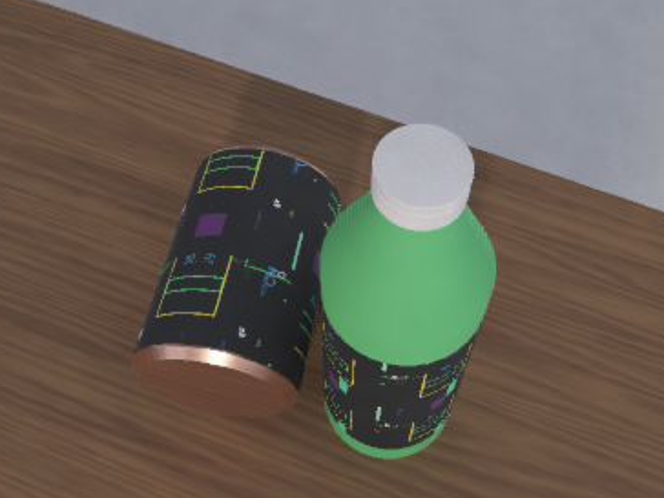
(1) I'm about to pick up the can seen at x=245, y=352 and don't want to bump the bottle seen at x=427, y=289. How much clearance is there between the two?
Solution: 0.8 cm
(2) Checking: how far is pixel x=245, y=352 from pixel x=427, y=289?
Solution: 11.0 cm
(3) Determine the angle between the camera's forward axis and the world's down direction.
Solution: 29 deg
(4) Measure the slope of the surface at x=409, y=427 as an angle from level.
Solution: 90 deg
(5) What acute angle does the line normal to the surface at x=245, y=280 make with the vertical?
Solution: 13 deg
